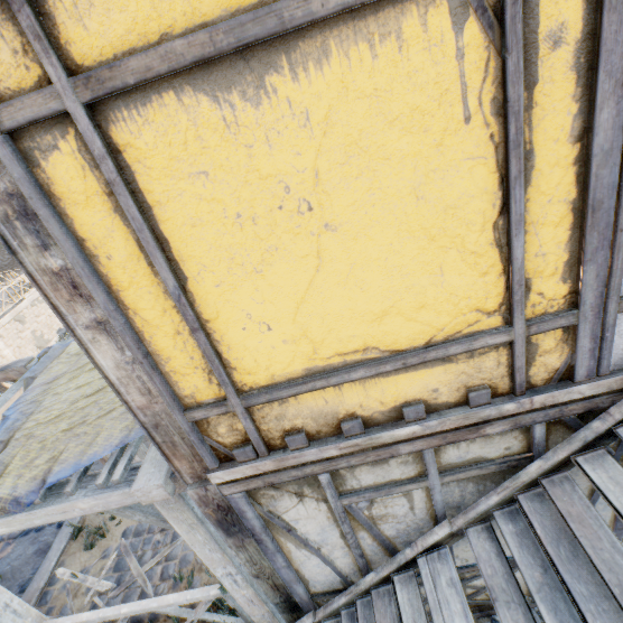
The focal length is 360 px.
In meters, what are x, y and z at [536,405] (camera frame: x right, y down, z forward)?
(1.49, 0.62, 2.36)

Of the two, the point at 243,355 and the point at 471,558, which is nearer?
the point at 243,355

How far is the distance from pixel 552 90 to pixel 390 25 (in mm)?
764

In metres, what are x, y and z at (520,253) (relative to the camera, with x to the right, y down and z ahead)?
(1.09, -0.30, 1.86)

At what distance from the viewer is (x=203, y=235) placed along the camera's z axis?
1.80 metres

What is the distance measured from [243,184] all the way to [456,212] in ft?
3.45

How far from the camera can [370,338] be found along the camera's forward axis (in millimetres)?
2131

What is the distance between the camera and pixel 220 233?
5.88ft

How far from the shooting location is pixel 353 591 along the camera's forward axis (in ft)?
10.8

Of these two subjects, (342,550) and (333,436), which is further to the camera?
(342,550)

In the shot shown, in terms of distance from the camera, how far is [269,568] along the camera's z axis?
323 cm

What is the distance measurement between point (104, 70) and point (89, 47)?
0.32ft

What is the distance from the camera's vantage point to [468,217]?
1.79 metres

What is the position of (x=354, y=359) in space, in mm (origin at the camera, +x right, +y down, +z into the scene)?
(266, 292, 2200)

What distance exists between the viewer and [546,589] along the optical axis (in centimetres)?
219

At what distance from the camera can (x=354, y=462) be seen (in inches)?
100

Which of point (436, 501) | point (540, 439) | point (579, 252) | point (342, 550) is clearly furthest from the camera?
point (342, 550)

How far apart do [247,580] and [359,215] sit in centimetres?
381

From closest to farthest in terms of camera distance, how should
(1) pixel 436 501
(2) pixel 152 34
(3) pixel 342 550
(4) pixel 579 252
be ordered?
(2) pixel 152 34
(4) pixel 579 252
(1) pixel 436 501
(3) pixel 342 550

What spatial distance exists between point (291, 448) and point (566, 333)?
191cm

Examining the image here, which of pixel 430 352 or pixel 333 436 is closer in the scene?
pixel 430 352

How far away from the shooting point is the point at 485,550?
258 centimetres

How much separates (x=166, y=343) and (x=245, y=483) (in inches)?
48.6
